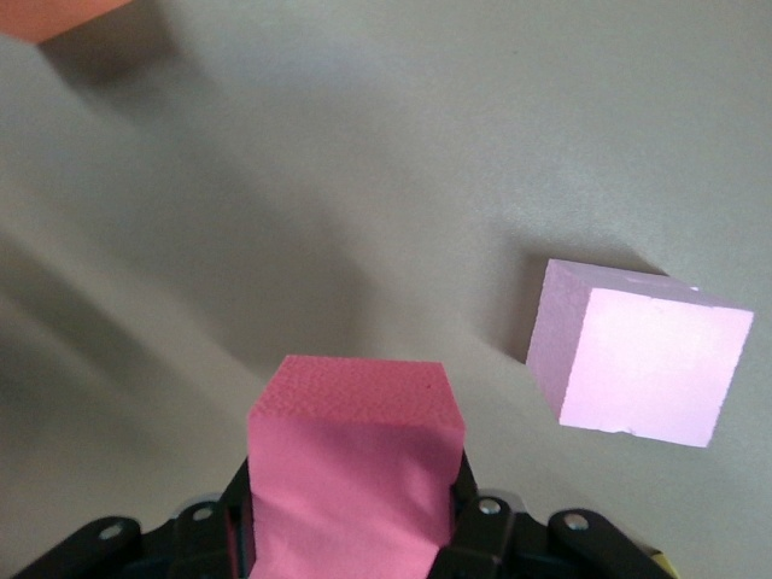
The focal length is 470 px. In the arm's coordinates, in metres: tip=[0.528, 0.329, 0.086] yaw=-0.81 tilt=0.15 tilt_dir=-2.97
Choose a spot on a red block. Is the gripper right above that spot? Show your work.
Red block: pixel (355, 465)
Going straight down, the gripper lands at: (358, 461)
Offset right in the picture ≈ 0.005 m
Offset up in the picture ≈ 0.023 m
Picture right, in the arm's axes = (cos(yaw), sin(yaw)) = (cos(-0.81), sin(-0.81)) = (0.689, -0.724)
Picture up, in the arm's axes = (-sin(yaw), cos(yaw)) = (0.724, 0.689)
Move = offset right × picture right + offset up × picture up = 0.005 × (0.689, -0.724) + 0.023 × (0.724, 0.689) = (0.020, 0.012) m
Goal = tip + move = (0.528, 0.329) + (0.020, 0.012) = (0.548, 0.341) m
Distance to move = √(0.020² + 0.012²) = 0.023 m
Lined up (within 0.02 m)? 0.023 ≥ 0.02, so no
